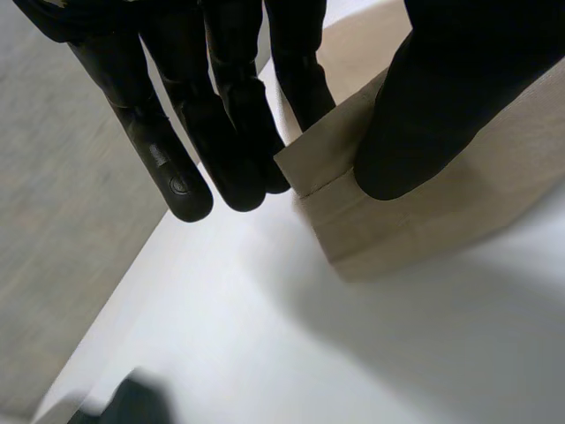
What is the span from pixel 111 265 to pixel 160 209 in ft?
0.36

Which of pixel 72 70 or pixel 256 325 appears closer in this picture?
pixel 256 325

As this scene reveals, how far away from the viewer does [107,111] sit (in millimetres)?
495

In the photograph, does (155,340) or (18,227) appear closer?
(155,340)

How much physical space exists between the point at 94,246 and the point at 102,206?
0.06 metres

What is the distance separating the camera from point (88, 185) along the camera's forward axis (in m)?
0.50

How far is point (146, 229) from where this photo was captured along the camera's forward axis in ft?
1.79

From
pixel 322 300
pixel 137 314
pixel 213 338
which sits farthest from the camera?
pixel 137 314

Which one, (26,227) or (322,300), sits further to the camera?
(26,227)

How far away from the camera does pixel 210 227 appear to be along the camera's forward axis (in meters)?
0.40

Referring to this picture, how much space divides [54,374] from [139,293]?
0.21 metres

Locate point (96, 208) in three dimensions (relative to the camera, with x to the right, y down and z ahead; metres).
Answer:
(-0.275, -0.010, 0.507)

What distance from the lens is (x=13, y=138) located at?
1.465 feet

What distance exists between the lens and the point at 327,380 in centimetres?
18.5

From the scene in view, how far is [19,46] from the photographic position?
0.43 metres

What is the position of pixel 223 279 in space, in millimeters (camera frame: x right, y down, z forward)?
(-55, 60, 323)

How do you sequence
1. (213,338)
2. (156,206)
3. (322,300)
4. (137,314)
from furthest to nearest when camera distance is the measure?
(156,206) → (137,314) → (213,338) → (322,300)

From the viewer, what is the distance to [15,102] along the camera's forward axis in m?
0.44

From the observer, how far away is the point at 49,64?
45.3 centimetres

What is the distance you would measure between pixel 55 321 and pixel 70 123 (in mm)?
287

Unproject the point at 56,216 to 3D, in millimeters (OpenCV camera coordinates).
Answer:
(-320, 3, 483)

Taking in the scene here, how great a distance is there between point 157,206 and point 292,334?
397 mm

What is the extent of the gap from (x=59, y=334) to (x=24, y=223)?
0.17 meters
